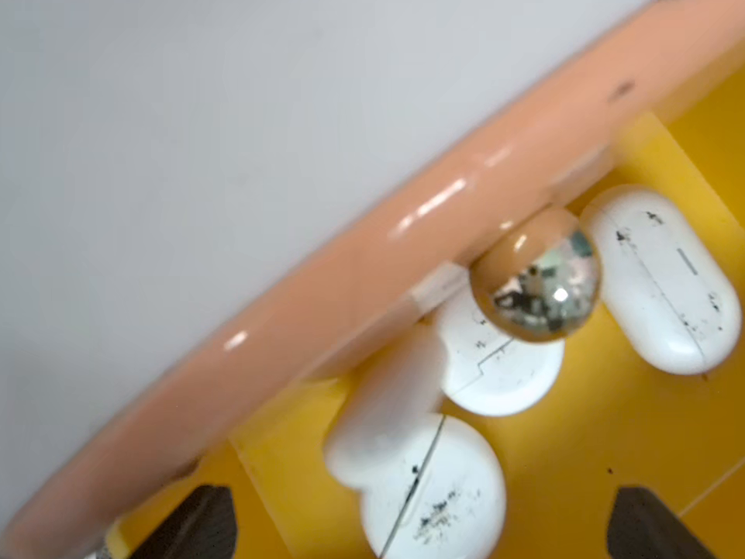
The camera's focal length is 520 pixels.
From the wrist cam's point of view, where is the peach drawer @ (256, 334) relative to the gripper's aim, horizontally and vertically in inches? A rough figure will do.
1 inch left, 2 inches up

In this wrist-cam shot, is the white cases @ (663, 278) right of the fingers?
yes

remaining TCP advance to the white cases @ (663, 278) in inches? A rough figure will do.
3 inches

